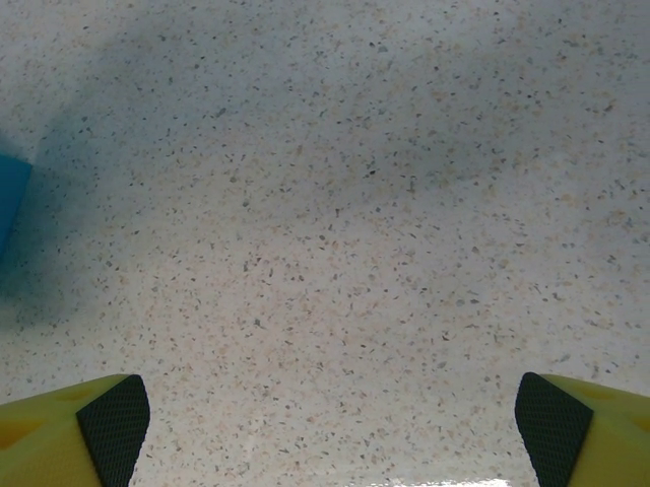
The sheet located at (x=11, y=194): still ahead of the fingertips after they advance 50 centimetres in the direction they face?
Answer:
no
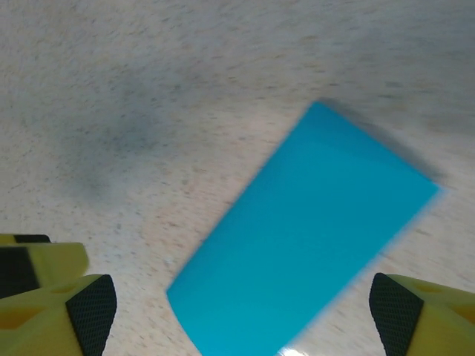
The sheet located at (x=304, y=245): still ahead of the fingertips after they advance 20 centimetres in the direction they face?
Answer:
no
